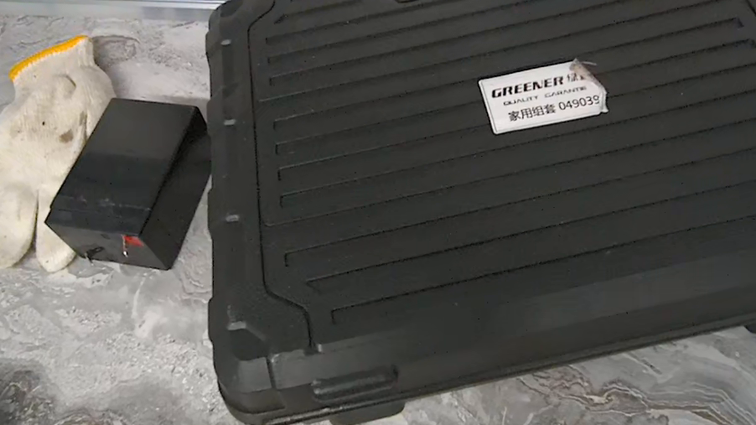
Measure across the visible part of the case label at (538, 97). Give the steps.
Real size ≈ 6.7 cm
Opposite edges: (486, 108), (602, 84)
Size in pixels = sqrt((602 - 486)^2 + (108 - 84)^2) = 118 px
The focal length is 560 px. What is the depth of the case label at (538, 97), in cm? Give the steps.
Distance from the camera = focal length * real size / size in pixels = 560 * 6.7 / 118 = 31.8 cm
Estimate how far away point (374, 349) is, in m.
0.26
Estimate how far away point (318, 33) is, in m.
0.37
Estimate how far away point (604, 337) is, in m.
0.27
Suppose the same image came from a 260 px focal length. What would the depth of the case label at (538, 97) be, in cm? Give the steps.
Distance from the camera = focal length * real size / size in pixels = 260 * 6.7 / 118 = 14.8 cm
